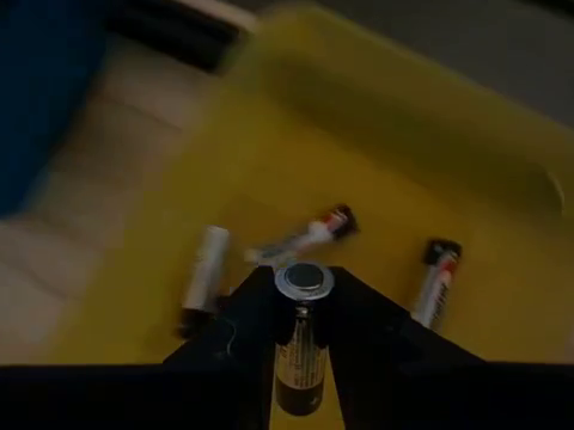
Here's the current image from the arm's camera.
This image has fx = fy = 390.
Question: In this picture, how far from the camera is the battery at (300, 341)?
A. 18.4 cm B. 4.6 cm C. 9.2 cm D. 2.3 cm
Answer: C

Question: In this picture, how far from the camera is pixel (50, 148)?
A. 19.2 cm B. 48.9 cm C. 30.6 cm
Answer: A

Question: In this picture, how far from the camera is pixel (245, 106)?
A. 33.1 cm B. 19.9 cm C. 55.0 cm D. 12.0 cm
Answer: B

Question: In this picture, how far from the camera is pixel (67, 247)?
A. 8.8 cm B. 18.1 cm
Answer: B

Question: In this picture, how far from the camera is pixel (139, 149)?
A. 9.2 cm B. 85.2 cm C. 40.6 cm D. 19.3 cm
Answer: D

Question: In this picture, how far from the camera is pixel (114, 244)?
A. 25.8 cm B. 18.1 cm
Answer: B

